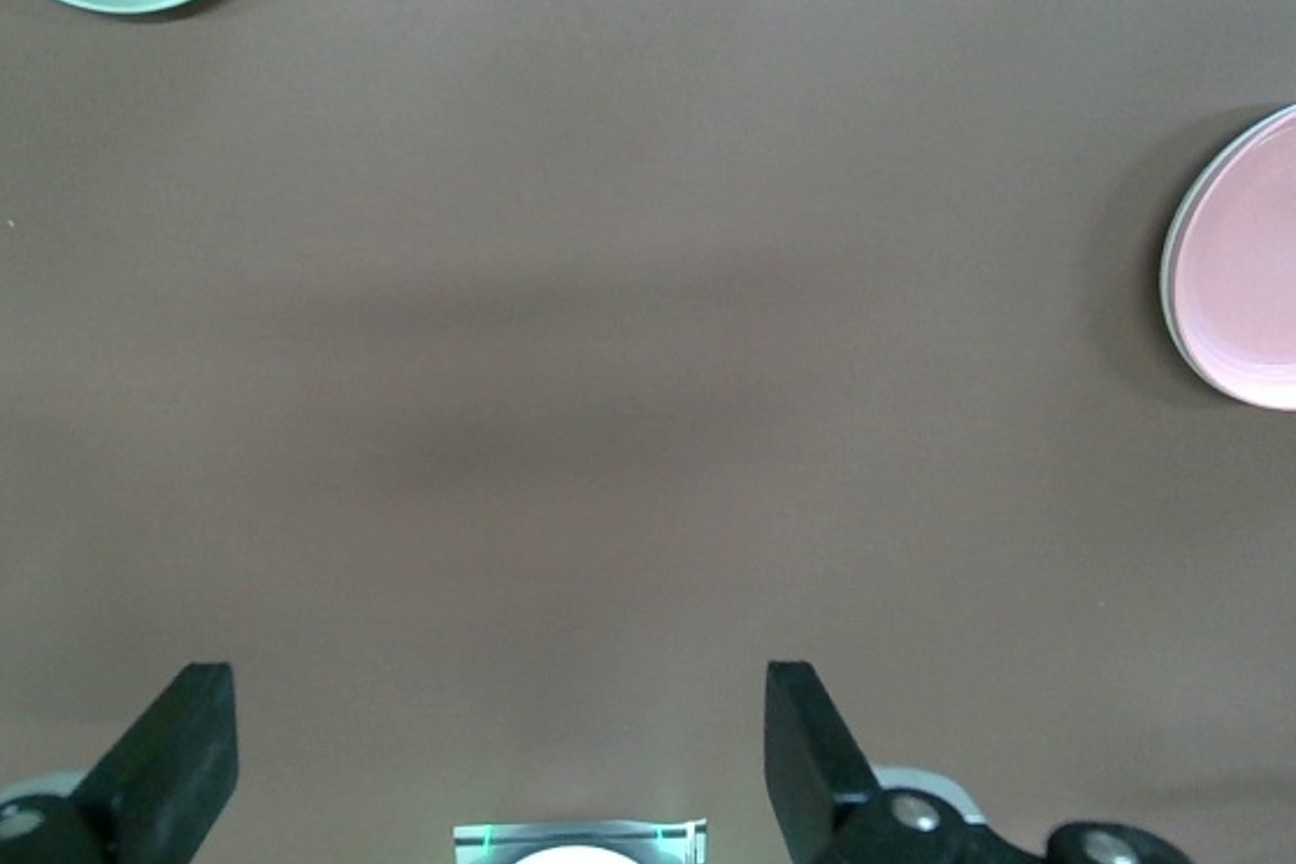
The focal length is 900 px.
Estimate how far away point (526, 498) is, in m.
0.61
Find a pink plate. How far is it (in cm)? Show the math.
Pixel: (1236, 261)
Endpoints: (1227, 147), (1227, 396)
Size in the image = 396 - 147 = 249 px
True size ≈ 15.8 cm
Distance = focal length * true size / size in the image = 900 * 15.8 / 249 = 57.1 cm
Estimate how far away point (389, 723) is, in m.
0.66
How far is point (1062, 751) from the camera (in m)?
0.67
